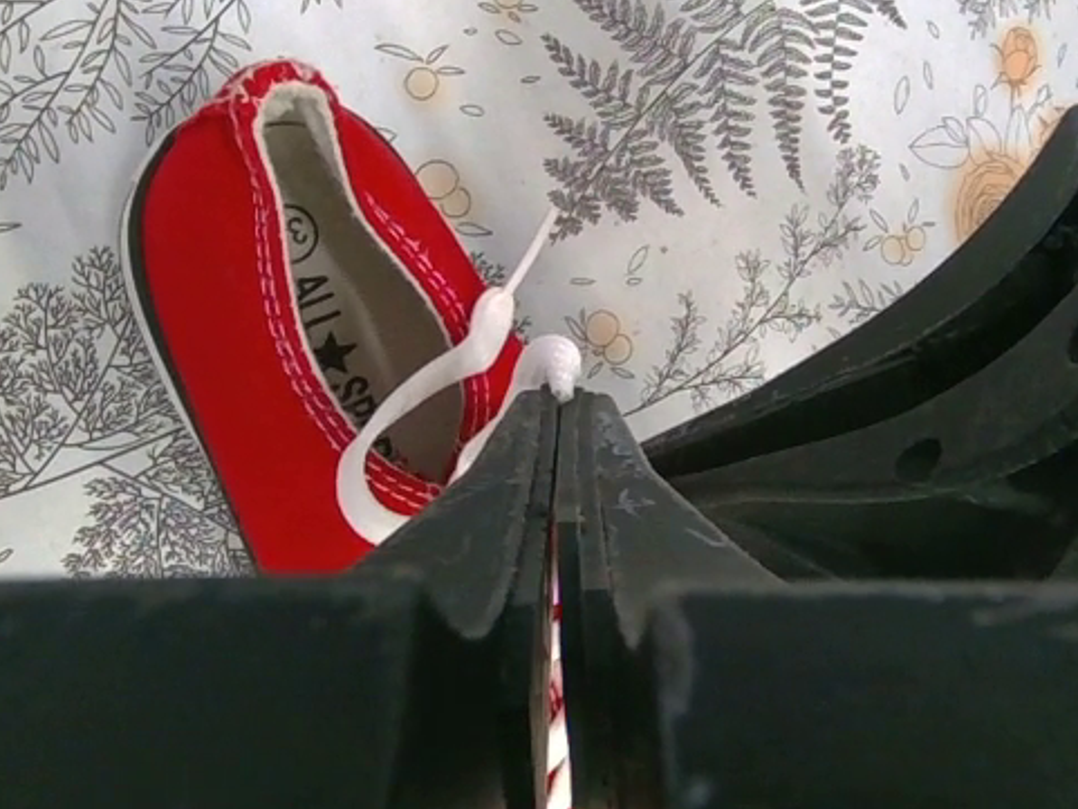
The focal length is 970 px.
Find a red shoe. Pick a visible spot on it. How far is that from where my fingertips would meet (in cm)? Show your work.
Where the fingertips would meet: at (571, 414), depth ≈ 14.9 cm
Red shoe: at (299, 270), depth ≈ 16.7 cm
Forward = object depth − fingertip depth = 16.7 − 14.9 = 1.8 cm
Right of the fingertips ≈ -4.8 cm
Down from the fingertips ≈ -2.3 cm
Total distance = √(forward² + right² + down²) = √(1.8² + (-4.8)² + (-2.3)²) = 5.6 cm
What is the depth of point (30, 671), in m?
0.031
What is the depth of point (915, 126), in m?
0.311
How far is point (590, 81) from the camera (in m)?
0.261
